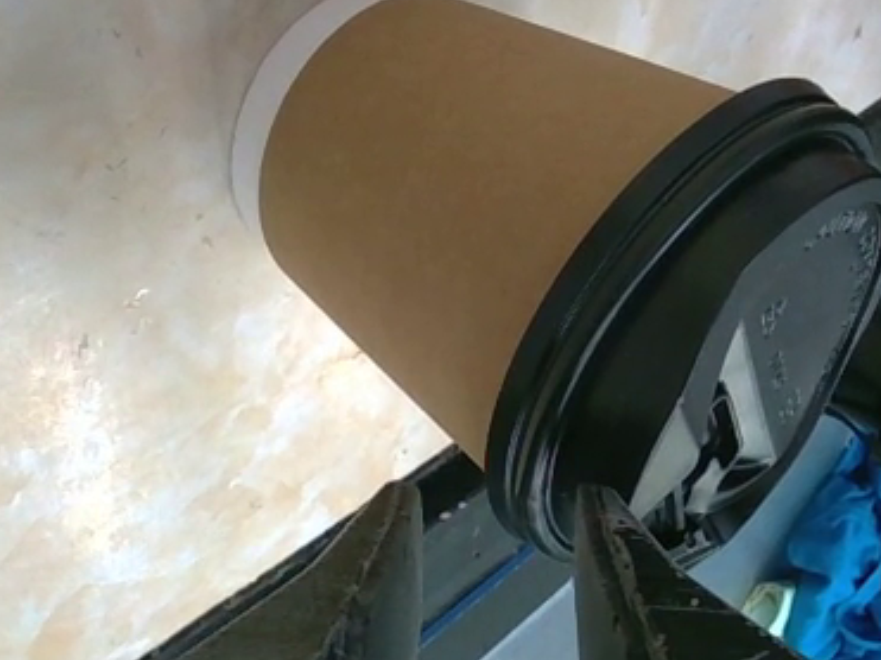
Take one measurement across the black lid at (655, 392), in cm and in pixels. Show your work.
True size ≈ 7.8 cm
Edge pixels: (546, 549), (848, 117)
Apparent size = sqrt((848 - 546)^2 + (549 - 117)^2) = 527 px
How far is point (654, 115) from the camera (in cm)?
14.9
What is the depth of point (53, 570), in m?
0.224
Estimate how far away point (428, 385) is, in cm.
16.6
